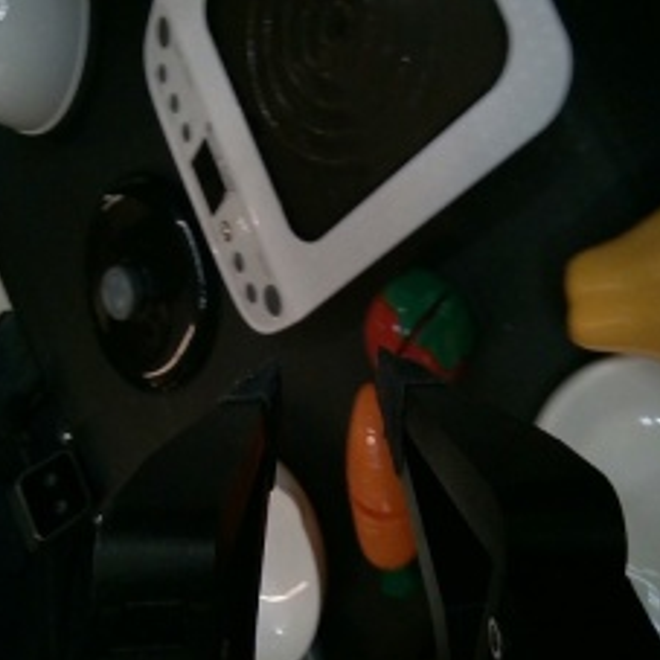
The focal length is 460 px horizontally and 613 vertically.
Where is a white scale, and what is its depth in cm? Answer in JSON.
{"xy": [338, 100], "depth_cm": 21.6}
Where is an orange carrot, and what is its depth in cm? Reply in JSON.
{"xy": [370, 484], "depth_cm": 22.8}
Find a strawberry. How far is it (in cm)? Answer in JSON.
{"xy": [423, 327], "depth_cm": 20.5}
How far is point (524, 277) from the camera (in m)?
0.22
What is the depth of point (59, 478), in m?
0.37
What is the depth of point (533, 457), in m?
0.08
